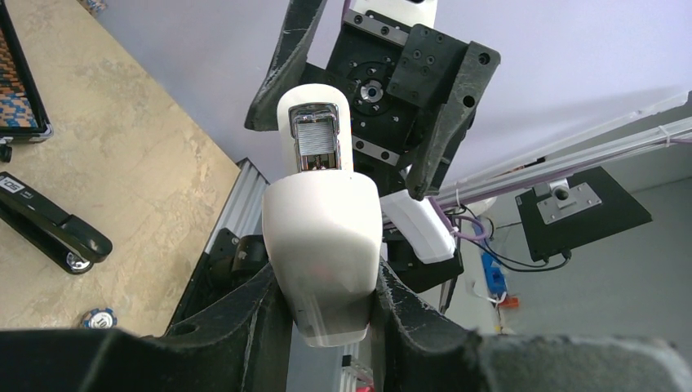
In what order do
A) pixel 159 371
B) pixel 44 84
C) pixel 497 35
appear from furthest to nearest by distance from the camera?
pixel 497 35 → pixel 44 84 → pixel 159 371

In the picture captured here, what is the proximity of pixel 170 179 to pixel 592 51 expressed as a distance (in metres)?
0.822

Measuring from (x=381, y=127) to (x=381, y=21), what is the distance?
73mm

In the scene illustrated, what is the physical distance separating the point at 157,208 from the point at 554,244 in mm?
750

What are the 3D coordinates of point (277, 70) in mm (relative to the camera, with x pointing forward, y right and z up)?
(192, -41, 71)

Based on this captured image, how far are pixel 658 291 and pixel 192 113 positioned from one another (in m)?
3.107

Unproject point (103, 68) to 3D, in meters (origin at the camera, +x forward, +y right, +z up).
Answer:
(0.586, -0.420, 0.221)

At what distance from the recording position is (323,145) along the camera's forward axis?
0.403 feet

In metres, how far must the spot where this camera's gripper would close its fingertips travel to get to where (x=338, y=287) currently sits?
0.049

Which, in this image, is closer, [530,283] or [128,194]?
[128,194]

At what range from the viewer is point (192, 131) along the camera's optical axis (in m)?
0.724

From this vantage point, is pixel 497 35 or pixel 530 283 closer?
pixel 497 35

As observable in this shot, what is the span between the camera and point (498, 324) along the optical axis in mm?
2665

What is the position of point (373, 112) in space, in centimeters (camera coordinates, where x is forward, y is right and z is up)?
(25.7, 1.6, 6.3)

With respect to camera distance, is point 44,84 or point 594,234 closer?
point 44,84

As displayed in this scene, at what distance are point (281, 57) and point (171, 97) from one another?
64.8 centimetres

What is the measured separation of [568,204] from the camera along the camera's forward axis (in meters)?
0.765

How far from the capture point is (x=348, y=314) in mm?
80

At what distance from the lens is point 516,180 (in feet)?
2.534

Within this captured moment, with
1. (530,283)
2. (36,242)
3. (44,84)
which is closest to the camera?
(36,242)

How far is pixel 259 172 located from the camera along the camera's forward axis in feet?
2.867

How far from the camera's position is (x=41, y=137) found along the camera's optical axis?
1.456ft

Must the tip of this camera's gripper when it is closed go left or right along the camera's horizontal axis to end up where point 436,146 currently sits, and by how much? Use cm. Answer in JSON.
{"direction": "right", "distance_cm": 5.4}

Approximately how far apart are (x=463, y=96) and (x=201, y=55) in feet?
2.033

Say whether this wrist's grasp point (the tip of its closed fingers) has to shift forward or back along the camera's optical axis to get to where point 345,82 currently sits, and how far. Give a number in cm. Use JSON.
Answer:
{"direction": "forward", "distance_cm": 9.6}

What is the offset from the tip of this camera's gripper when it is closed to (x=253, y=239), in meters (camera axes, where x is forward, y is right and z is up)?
(0.454, -0.161, -0.046)

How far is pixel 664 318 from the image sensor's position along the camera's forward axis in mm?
2320
